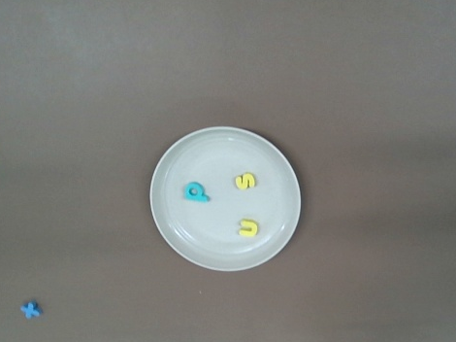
the beige plate at x=225, y=247 how wide
Reply in plain English.
Width-wise, the beige plate at x=225, y=247 comes in at 7.9 inches.
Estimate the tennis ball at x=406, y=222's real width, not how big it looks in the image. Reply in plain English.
I can't find the tennis ball in this picture.
